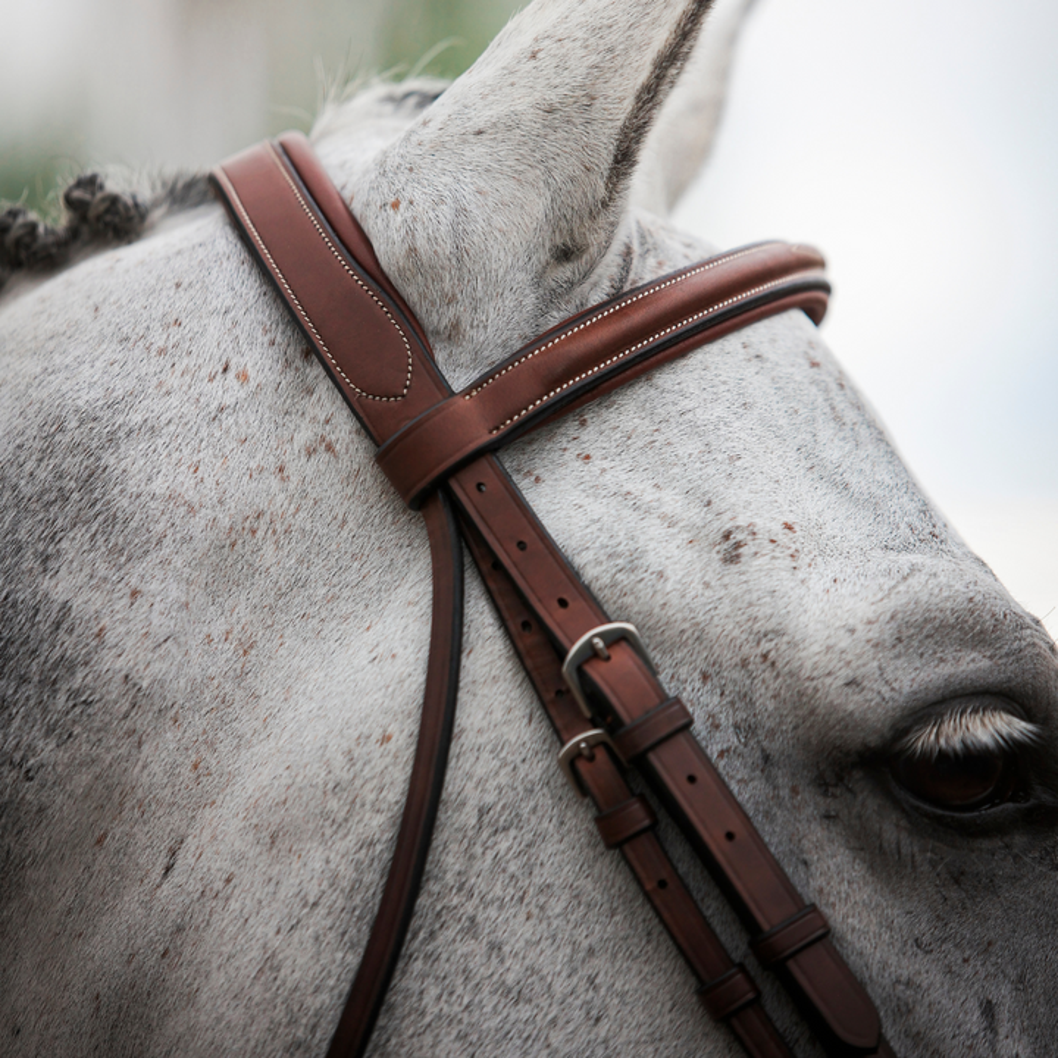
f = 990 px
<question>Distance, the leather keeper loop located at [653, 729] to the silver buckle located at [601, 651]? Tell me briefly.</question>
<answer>Estimated: 2.5 cm.</answer>
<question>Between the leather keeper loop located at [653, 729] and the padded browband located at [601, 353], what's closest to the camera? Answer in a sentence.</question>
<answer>The leather keeper loop is in front.</answer>
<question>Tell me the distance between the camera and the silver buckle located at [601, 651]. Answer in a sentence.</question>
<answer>It's roughly 27.7 cm from the lens.</answer>
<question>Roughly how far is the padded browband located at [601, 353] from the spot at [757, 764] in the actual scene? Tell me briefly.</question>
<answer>About 13.2 cm apart.</answer>
